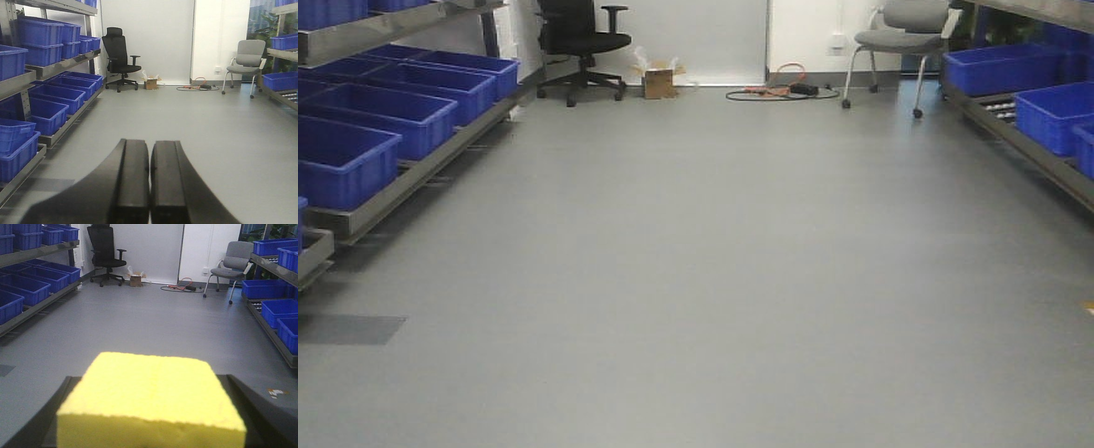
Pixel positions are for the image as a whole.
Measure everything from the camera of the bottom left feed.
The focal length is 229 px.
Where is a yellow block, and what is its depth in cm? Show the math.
Location: (151, 403)
Opposite edges: (65, 399), (230, 399)
Span in pixels = 230 − 65 = 165 px
True span ≈ 5.9 cm
Depth = focal length × true span / span in pixels = 229 × 5.9 / 165 = 8.2 cm
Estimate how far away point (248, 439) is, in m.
0.084
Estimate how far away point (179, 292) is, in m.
3.829
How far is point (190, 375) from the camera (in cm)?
9.7
